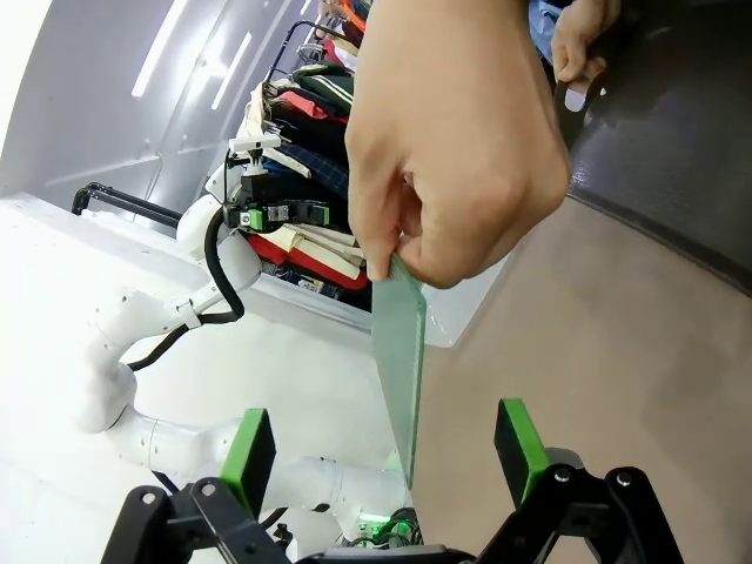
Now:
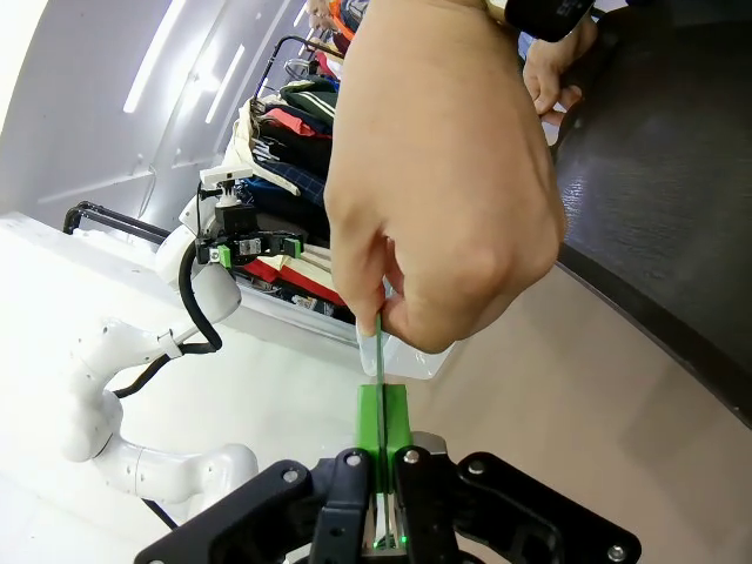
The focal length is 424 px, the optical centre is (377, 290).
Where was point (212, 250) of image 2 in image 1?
[242, 214]
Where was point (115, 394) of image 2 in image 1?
[130, 366]
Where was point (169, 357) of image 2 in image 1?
[188, 328]
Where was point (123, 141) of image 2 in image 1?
[131, 125]
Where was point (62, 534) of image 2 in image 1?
[65, 517]
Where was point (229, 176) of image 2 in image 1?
[258, 145]
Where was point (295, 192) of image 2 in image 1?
[306, 174]
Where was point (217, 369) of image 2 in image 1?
[228, 347]
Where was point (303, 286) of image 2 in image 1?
[311, 268]
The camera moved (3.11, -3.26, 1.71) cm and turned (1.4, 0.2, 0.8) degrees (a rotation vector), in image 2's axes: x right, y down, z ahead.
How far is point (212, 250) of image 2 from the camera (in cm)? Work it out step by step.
Same point in image 1: (242, 214)
Lens distortion: too large to triangulate
Depth by eye ≈ 50.8 cm
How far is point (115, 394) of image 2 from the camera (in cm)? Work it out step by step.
Same point in image 1: (130, 366)
Lens distortion: too large to triangulate
Depth by eye ≈ 77.9 cm
